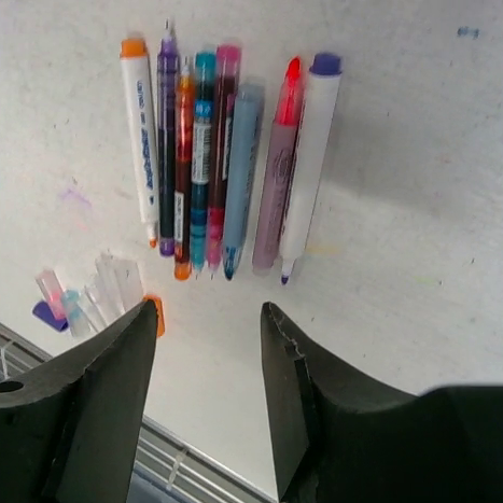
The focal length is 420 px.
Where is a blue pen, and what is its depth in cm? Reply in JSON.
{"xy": [250, 96], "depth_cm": 18.4}
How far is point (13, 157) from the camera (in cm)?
27.9
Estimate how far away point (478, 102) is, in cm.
15.2
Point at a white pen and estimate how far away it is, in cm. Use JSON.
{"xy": [326, 69], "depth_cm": 16.3}
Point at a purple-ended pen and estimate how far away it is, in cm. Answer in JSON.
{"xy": [168, 58], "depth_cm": 18.9}
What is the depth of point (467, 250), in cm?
18.1
